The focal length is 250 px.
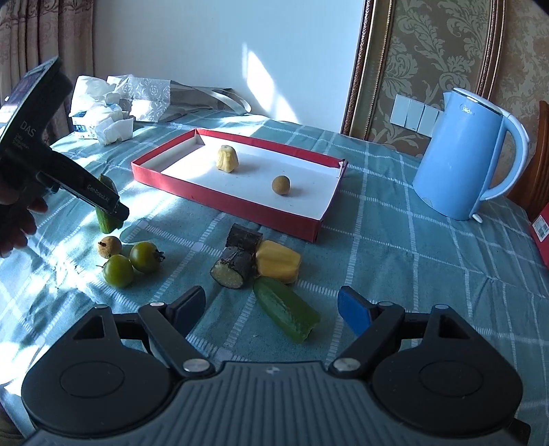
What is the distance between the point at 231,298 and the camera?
24.9 centimetres

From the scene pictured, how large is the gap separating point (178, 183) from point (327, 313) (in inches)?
10.18

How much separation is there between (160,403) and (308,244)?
0.285m

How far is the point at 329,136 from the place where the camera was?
614 mm

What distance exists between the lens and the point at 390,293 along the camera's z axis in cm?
26.6

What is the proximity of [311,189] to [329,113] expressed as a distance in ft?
1.619

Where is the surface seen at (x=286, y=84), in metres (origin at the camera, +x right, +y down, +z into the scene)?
(0.049, -0.475, 0.755)

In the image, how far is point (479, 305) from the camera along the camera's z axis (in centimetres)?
25.1

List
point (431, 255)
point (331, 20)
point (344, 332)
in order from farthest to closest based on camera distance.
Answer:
point (331, 20), point (431, 255), point (344, 332)

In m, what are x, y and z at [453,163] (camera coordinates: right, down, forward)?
(0.324, -0.115, 0.362)

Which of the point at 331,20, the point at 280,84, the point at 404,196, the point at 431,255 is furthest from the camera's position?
the point at 280,84

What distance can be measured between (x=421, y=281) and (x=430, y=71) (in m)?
0.590

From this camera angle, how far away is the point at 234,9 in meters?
0.625

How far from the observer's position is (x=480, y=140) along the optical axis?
0.308 m

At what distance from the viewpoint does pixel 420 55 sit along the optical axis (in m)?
0.483

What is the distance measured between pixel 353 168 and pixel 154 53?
94.5 cm

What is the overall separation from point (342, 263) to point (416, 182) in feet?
0.974

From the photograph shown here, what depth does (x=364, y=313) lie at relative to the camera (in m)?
0.098

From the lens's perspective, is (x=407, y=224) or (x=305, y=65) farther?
(x=305, y=65)

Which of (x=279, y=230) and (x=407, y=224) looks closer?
(x=279, y=230)

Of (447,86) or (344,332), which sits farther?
(447,86)

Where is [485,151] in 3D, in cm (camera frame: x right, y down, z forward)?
(36.9, -13.3, 31.4)

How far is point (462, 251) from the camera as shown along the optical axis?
1.080ft
